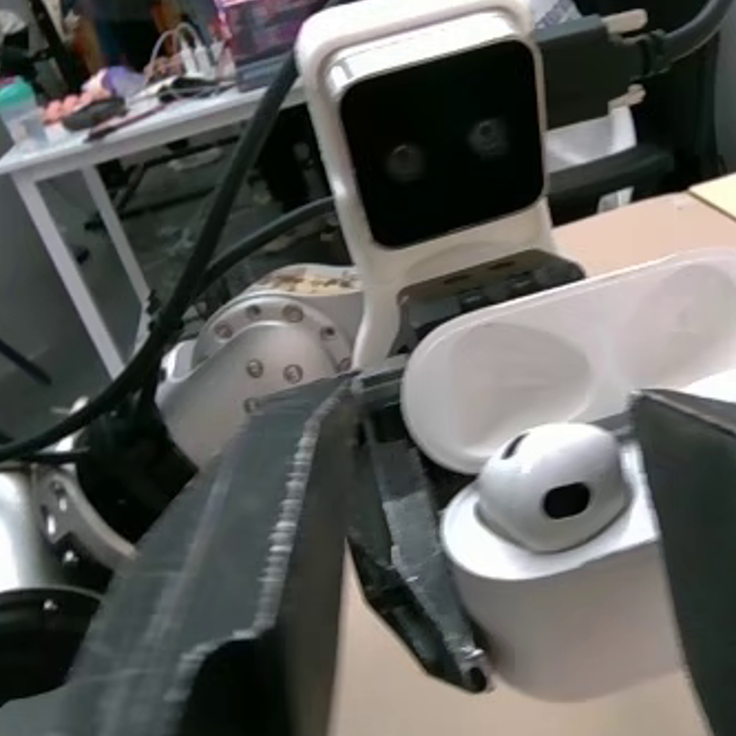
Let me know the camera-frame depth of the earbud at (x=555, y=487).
0.108 metres.

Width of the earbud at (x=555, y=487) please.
0.019 metres.

